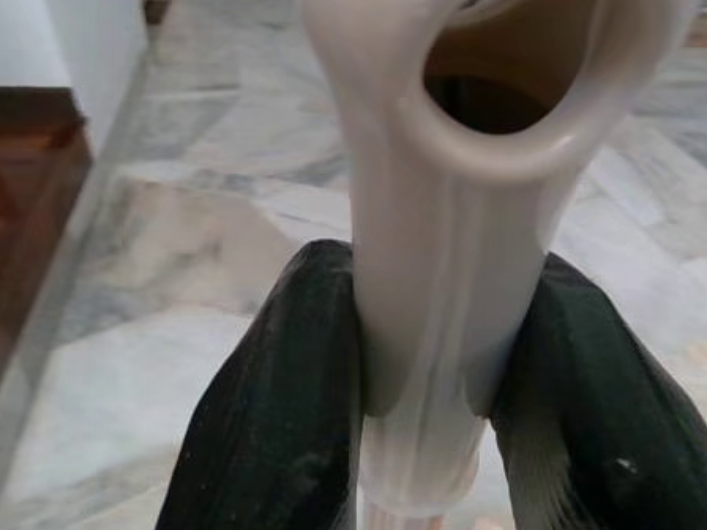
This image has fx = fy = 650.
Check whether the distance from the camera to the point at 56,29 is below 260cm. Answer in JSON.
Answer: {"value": true}
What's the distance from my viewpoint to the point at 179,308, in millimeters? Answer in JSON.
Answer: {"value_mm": 1082}
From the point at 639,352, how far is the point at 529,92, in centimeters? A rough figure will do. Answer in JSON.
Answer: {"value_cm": 4}
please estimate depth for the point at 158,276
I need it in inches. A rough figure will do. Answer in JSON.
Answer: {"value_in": 45}
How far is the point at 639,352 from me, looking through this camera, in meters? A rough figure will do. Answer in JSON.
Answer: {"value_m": 0.08}
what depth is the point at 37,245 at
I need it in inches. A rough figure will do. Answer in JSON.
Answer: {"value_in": 38}
